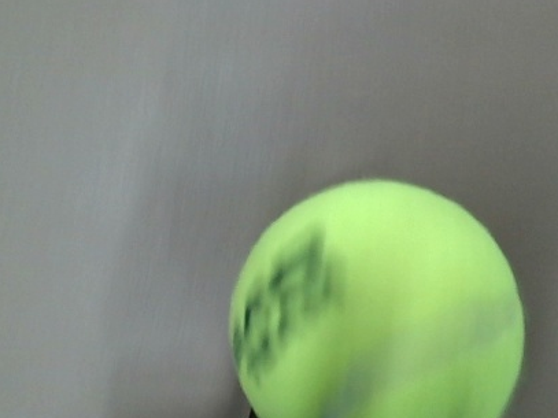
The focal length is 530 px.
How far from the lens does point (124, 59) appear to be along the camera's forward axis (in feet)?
0.484

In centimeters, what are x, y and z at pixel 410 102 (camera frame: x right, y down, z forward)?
(3.6, -3.0, 14.7)

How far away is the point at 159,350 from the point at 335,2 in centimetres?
10.7

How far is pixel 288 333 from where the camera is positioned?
0.365 feet

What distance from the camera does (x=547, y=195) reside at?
0.478 feet

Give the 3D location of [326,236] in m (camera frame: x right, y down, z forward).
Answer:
(0.010, 0.006, 0.114)

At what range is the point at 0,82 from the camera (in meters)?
0.148

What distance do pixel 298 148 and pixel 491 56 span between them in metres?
0.060

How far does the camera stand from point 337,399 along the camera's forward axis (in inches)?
4.25

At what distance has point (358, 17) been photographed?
147 millimetres

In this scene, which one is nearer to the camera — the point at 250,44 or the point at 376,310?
the point at 376,310

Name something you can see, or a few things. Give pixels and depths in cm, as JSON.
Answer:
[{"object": "ball", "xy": [284, 298], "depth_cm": 11.3}]

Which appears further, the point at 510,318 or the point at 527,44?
the point at 527,44

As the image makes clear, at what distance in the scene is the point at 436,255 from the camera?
11.1cm

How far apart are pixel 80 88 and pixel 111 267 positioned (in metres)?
0.049

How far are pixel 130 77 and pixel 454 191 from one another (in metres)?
0.094

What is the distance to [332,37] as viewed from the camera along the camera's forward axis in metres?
0.147
